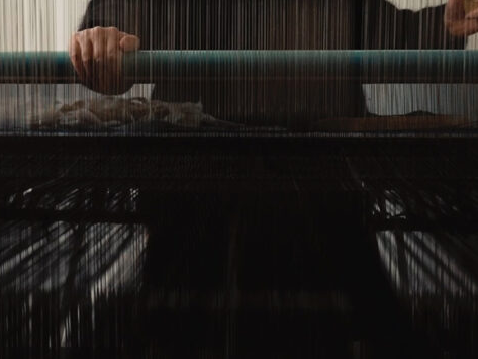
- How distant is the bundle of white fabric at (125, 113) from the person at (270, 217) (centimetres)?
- 36.6 cm
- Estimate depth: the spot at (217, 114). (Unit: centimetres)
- 113.1 cm
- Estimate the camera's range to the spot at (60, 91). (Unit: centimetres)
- 111.8 cm
